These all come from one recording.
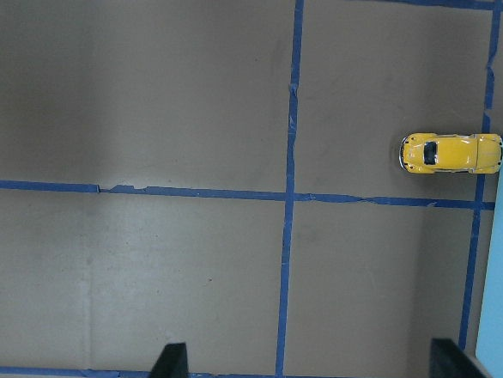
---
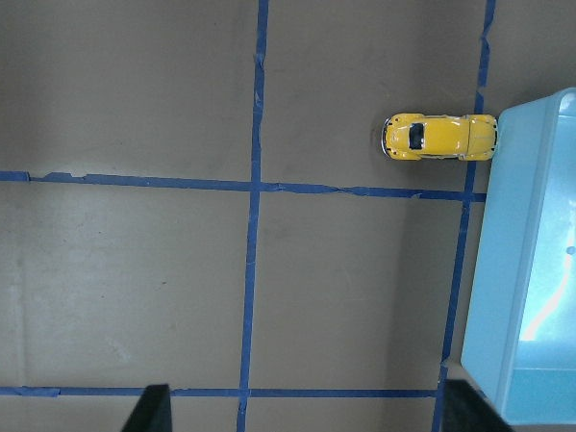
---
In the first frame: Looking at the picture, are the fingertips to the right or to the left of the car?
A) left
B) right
A
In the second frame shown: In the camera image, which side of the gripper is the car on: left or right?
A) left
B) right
B
